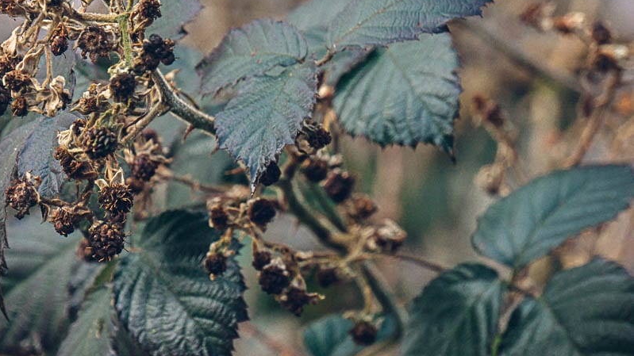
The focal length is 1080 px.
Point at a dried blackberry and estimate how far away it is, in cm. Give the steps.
Pixel: (21, 195)
Endpoints: (17, 217), (27, 174)
Size in pixels = sqrt((27 - 17)**2 + (217 - 174)**2) = 44 px
Physical size ~ 1.2 cm
Depth = focal length * physical size / size in pixels = 1080 * 1.2 / 44 = 29.5 cm
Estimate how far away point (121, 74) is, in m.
0.290
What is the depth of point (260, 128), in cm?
30.3
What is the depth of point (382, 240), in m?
0.379
